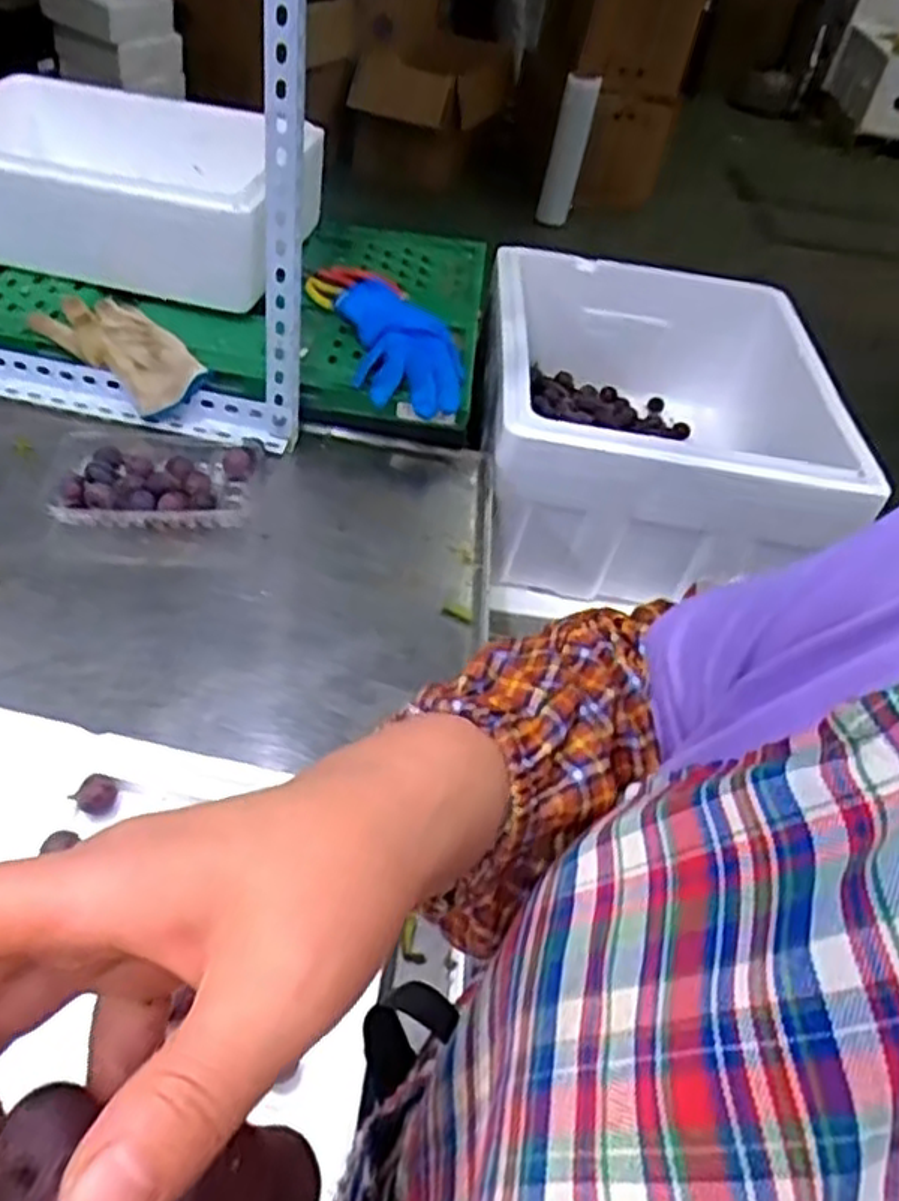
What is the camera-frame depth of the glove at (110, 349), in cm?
88.3
